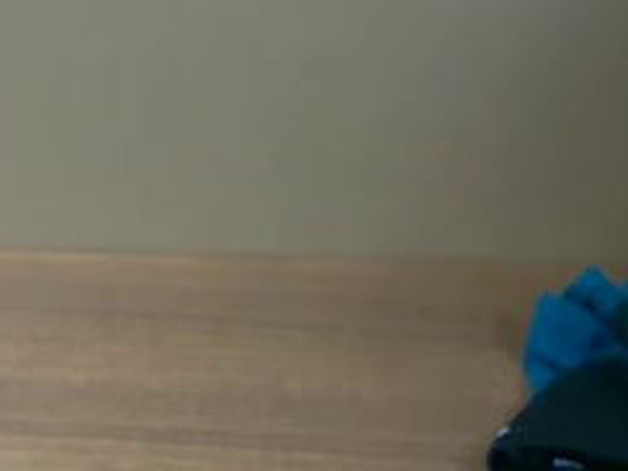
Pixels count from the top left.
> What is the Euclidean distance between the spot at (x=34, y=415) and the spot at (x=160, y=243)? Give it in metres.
0.220 m
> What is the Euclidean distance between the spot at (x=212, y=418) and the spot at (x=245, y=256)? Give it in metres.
0.207 m
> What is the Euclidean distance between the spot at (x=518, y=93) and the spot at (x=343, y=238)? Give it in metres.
0.155 m
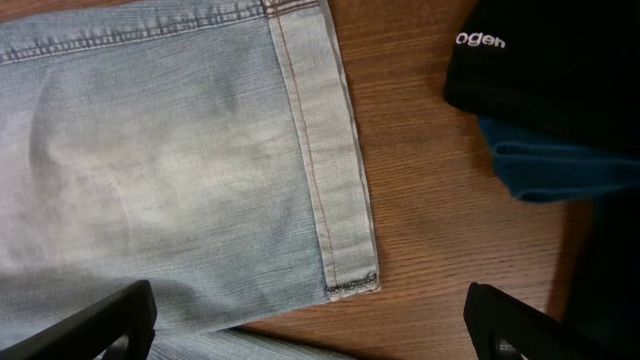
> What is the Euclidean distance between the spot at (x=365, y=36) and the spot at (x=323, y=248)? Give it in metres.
0.137 m
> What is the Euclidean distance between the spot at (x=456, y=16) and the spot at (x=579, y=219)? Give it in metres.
0.149 m
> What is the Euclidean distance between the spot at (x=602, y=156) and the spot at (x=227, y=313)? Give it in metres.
0.247 m
